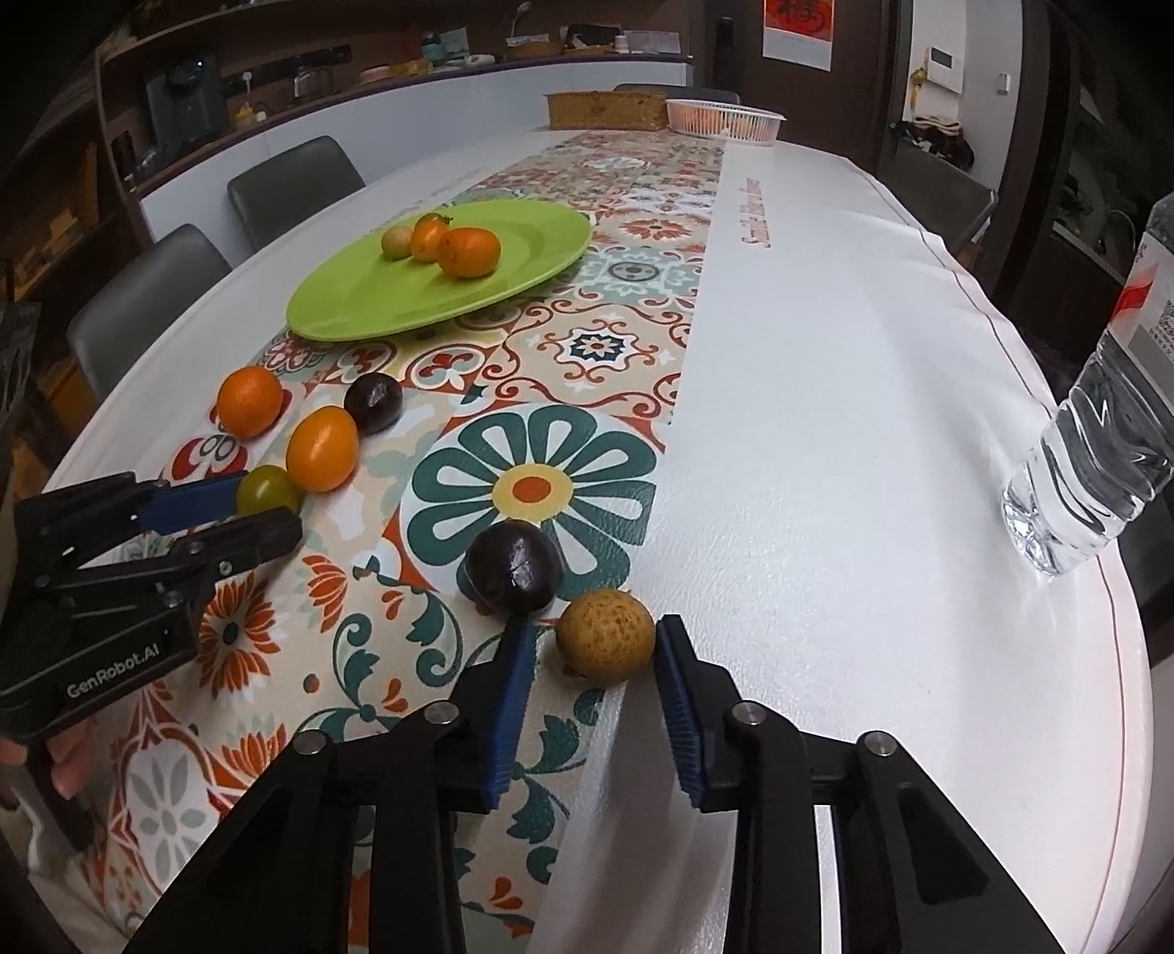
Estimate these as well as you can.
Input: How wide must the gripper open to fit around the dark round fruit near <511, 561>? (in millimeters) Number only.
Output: 26
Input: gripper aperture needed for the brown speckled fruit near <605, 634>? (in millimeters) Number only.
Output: 23
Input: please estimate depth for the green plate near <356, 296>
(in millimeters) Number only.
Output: 258
